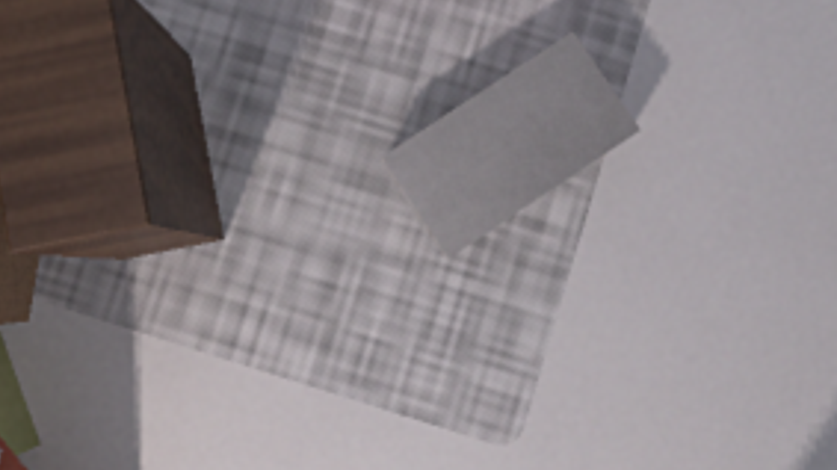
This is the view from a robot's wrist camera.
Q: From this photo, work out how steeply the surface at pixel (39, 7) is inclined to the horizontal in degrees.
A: 0 degrees
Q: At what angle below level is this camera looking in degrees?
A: 87 degrees
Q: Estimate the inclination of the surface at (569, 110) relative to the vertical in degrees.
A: 90 degrees
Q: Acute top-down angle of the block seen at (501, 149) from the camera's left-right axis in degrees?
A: 34 degrees
